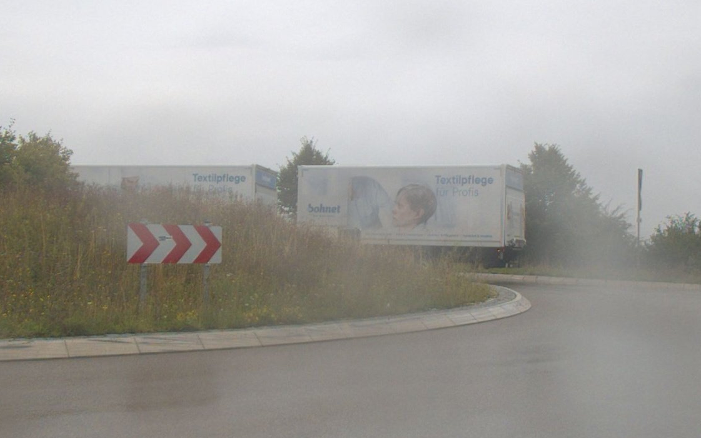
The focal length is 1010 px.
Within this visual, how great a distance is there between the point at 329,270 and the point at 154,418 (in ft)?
31.2

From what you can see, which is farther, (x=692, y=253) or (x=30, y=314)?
(x=692, y=253)

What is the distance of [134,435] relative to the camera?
7.07 meters

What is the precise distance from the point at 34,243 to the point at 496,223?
20754mm

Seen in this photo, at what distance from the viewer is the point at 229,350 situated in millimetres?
11727

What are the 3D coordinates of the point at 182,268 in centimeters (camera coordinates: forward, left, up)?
(1397, 232, -64)

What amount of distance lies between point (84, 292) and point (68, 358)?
2.64m

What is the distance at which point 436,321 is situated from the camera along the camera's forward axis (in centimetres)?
1473

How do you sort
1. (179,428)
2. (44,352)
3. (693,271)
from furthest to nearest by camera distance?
(693,271)
(44,352)
(179,428)

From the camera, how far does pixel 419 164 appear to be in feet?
109

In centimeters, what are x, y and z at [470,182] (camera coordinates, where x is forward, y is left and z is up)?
(3242, -387, 112)

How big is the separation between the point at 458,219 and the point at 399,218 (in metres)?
1.99

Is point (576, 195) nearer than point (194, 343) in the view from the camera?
No

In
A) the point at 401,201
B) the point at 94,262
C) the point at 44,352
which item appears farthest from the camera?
the point at 401,201

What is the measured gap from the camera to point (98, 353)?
11.0 metres

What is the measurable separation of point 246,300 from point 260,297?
20 centimetres

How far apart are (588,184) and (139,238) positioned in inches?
1290

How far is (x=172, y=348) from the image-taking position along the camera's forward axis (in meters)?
11.4

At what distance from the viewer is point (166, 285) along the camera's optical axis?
13.7 m

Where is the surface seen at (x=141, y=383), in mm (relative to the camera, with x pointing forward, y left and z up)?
(9288, 1913, -1431)

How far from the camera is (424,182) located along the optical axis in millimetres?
33023

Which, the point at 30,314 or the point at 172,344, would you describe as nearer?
the point at 172,344

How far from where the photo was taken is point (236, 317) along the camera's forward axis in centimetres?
1349
